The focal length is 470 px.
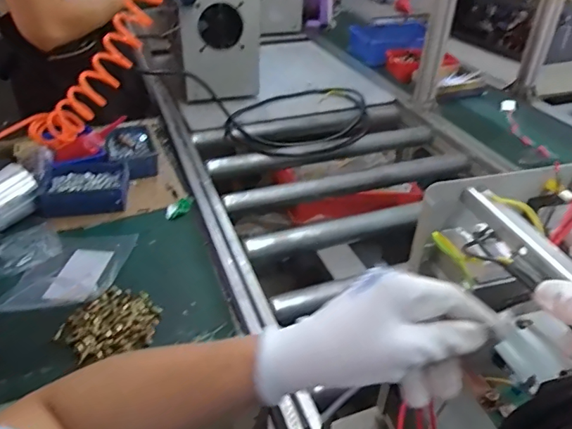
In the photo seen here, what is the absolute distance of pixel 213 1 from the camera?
114.7cm

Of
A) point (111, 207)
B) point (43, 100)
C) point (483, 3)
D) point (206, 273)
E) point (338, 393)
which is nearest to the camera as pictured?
point (338, 393)

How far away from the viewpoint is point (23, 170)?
0.811 metres

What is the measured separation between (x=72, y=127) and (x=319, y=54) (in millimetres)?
987

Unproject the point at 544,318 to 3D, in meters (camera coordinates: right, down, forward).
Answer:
(0.196, 0.078, 0.357)

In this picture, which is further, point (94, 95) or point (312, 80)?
point (312, 80)

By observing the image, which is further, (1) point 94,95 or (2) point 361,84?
(2) point 361,84

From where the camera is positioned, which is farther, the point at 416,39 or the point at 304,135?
the point at 416,39

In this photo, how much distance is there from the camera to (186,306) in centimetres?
67.0

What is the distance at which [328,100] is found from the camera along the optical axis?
1.313 metres

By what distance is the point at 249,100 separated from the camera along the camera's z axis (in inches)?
52.29

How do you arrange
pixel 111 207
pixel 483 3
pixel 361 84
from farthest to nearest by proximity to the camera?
pixel 483 3, pixel 361 84, pixel 111 207

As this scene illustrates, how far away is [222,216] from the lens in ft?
2.890

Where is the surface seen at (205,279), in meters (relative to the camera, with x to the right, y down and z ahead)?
(-0.121, 0.098, 0.715)

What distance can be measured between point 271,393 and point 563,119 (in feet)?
4.532

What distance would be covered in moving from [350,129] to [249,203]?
42.6cm

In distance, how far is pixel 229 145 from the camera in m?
1.204

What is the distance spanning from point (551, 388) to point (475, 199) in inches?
5.87

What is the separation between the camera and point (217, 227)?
2.736ft

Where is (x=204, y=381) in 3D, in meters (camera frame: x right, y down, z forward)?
(-0.055, 0.113, 0.321)

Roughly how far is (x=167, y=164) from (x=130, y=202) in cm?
12.7

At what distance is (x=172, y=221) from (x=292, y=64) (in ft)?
3.000

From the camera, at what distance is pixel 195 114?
1267 millimetres
